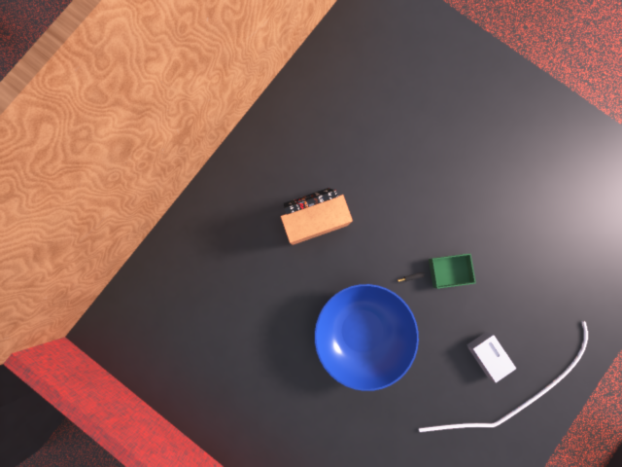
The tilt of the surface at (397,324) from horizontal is 42 degrees.
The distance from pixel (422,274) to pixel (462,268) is 0.083 m.
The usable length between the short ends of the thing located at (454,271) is 0.070 m.
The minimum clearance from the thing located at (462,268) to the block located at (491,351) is 0.097 m.
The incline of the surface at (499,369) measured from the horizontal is 0 degrees.
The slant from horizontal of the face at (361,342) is 0 degrees.
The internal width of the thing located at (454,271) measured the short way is 0.053 m.
